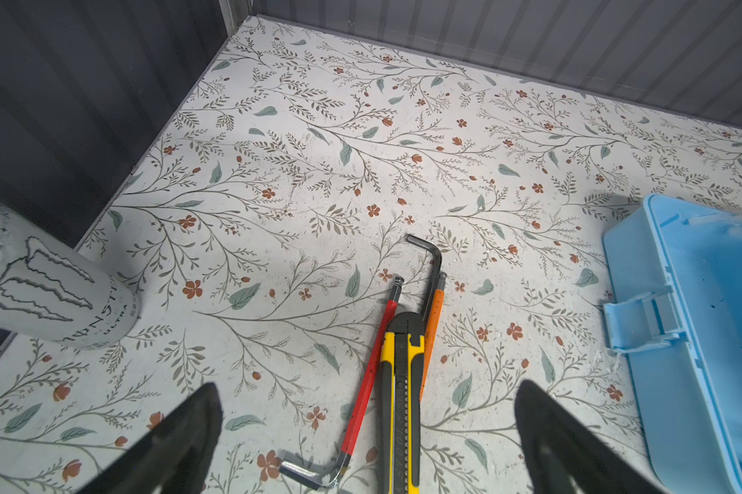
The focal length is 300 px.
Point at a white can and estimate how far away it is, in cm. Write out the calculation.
Location: (19, 283)
Edge pixels: (18, 332), (45, 232)
Size in the image = sqrt((45 - 18)^2 + (332 - 232)^2) = 104 px
True size: about 6.4 cm
Distance from the camera = focal length * true size / size in the image = 300 * 6.4 / 104 = 18.5 cm
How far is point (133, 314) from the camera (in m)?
0.269
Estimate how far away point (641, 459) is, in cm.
27.0
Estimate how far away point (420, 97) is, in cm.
47.6
